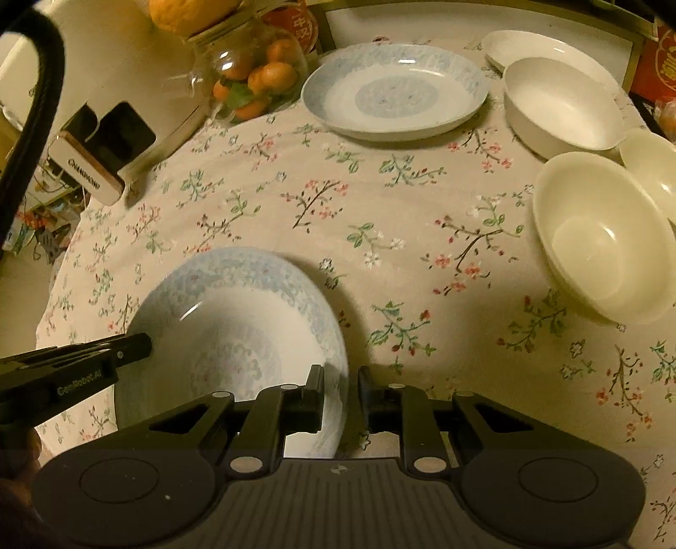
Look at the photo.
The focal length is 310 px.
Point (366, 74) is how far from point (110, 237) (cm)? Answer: 36.0 centimeters
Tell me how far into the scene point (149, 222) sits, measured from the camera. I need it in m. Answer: 0.287 meters
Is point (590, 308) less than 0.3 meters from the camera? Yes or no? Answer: yes
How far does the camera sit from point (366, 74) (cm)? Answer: 29.2 centimeters
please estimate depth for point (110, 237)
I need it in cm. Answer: 30.5 centimeters
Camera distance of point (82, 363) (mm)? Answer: 111 millimeters
